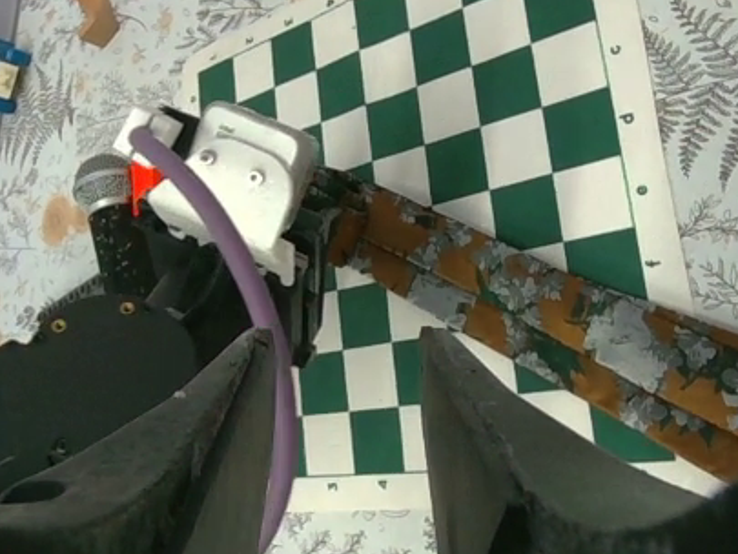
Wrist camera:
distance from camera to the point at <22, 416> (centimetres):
24.1
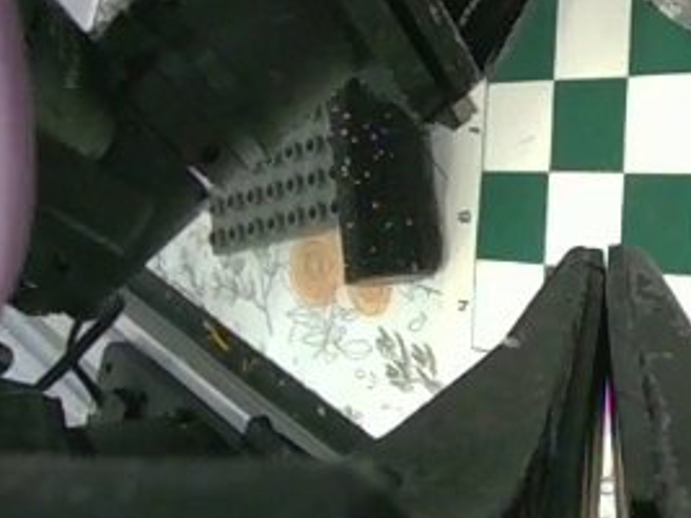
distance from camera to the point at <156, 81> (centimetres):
30.4
